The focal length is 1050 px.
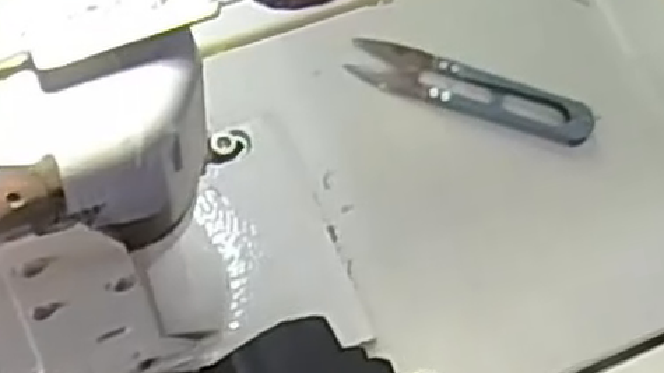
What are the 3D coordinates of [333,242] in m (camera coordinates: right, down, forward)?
(0.001, 0.022, 0.407)

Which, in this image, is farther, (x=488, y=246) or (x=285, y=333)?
(x=488, y=246)

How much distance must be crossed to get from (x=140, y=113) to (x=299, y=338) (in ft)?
0.476

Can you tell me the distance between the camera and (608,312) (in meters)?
0.408

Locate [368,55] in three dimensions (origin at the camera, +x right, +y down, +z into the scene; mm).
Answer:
(15, -56, 444)

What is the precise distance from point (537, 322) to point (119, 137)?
223 millimetres

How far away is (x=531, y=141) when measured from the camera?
43.0 centimetres

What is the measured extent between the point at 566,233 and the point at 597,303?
0.099 feet

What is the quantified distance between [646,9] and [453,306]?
0.151 meters

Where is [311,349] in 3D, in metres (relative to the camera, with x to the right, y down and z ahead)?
(-0.007, 0.055, 0.355)

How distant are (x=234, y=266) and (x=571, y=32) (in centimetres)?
18.2

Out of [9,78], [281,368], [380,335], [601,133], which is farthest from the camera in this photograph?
[601,133]

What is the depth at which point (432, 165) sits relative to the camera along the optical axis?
1.386 feet

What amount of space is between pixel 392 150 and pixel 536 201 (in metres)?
0.062

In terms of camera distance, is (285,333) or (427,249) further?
(427,249)

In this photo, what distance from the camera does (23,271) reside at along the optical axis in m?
0.249

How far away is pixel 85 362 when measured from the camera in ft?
1.202

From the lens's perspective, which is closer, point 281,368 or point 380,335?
point 281,368

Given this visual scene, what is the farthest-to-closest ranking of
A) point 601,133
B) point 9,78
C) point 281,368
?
point 601,133, point 281,368, point 9,78

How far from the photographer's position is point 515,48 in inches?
17.77

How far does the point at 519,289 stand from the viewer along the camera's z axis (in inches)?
16.00

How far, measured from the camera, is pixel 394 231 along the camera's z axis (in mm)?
411

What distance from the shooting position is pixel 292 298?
39.4 centimetres
